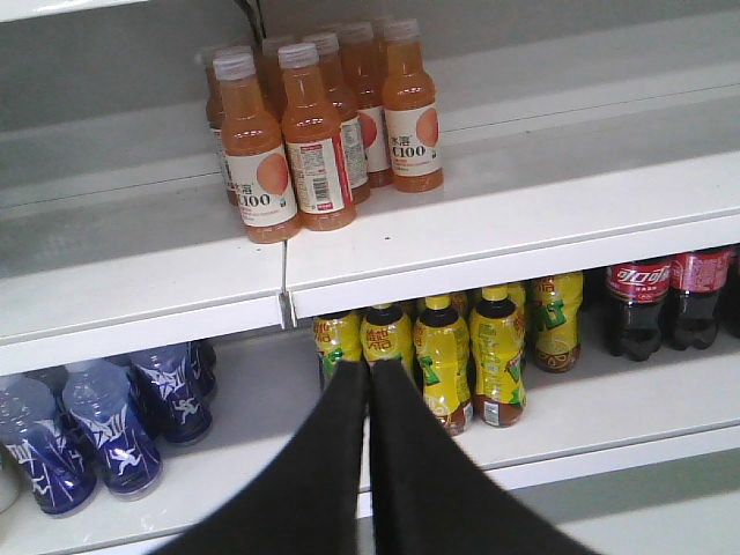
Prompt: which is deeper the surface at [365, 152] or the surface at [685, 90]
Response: That would be the surface at [685, 90].

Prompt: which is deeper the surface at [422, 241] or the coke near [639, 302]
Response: That would be the coke near [639, 302].

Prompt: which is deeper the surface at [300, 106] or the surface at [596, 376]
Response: That would be the surface at [596, 376].

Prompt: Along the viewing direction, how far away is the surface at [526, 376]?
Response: Somewhere near 82.1 cm.

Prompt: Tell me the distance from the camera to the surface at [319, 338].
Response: Its depth is about 74.0 cm.

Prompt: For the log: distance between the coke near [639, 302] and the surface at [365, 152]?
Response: roughly 41.7 cm

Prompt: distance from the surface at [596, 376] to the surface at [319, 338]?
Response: Around 39.3 cm, point to point.

